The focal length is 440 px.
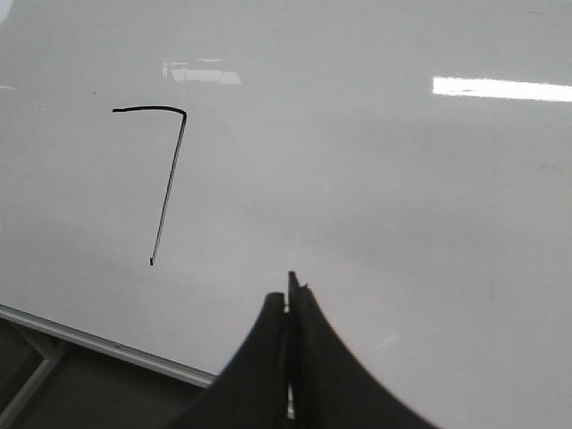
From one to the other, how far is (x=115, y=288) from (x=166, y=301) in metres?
0.067

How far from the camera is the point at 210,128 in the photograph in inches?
15.98

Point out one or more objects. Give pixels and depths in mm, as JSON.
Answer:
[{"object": "whiteboard", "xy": [402, 197], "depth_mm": 342}]

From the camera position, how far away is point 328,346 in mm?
85

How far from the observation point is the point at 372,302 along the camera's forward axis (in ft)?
1.190

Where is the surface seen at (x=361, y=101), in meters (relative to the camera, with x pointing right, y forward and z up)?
(0.061, 0.346, 0.081)

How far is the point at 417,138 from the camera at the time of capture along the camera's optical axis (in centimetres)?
33.2

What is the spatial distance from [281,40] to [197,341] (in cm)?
29.9

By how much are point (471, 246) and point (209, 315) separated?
0.826ft

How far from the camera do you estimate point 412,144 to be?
0.334 m

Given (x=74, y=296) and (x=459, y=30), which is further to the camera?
(x=74, y=296)

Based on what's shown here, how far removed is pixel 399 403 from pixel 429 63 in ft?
0.990

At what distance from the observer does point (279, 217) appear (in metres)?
0.386

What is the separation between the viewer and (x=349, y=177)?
357 mm

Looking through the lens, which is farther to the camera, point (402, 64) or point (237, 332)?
point (237, 332)

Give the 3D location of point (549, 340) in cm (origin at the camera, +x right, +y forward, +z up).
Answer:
(18.8, 31.4, -9.6)

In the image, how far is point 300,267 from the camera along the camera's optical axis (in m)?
0.385

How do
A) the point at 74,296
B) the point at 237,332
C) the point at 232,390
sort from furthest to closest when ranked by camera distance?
the point at 74,296 > the point at 237,332 > the point at 232,390
